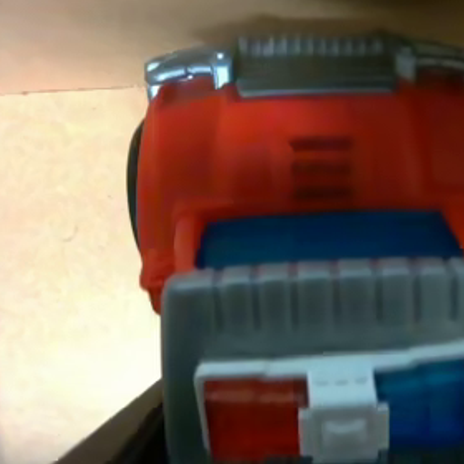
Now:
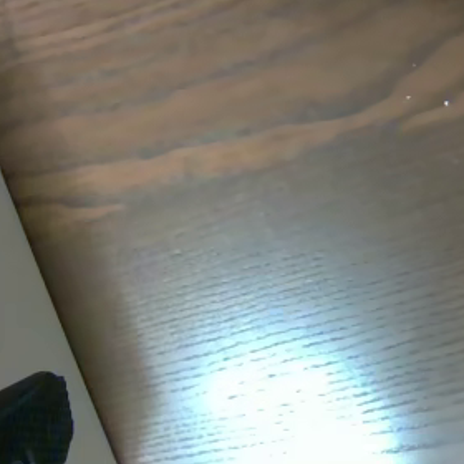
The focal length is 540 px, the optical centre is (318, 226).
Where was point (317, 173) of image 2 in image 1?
out of view
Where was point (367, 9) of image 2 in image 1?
out of view
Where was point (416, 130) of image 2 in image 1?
out of view
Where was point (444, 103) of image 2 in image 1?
out of view
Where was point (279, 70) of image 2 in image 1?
out of view
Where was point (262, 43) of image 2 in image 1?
out of view
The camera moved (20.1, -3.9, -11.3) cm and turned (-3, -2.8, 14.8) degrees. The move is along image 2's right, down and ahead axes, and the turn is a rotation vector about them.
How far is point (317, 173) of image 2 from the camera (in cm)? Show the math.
In image 1: out of view, so can't triangulate
Depth by eye ~ 25.9 cm
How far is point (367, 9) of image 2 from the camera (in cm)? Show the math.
In image 1: out of view, so can't triangulate
Depth by eye ~ 24.5 cm
